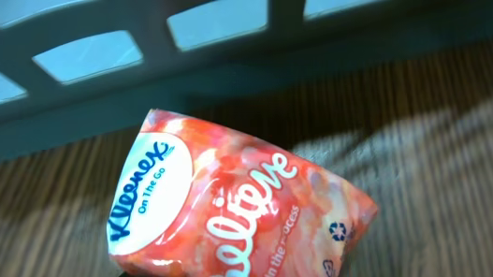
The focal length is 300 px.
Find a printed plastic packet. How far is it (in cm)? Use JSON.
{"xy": [237, 220], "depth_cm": 6.9}
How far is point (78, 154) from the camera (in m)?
0.136
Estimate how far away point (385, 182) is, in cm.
11.2
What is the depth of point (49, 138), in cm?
12.8
